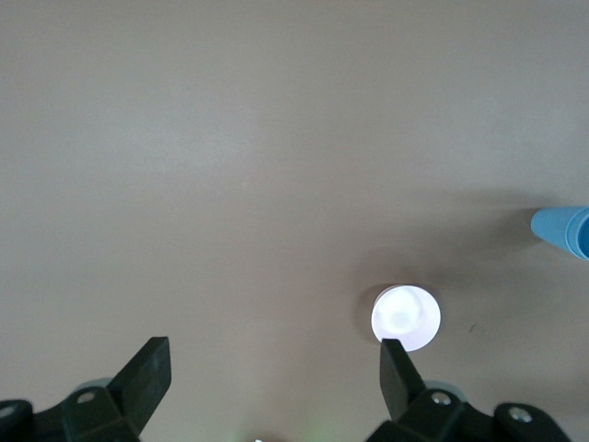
**the depth at point column 124, row 407? Use a full sentence.**
The distance from the camera to point column 124, row 407 is 11.4 cm.

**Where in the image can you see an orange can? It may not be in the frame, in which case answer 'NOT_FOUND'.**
NOT_FOUND

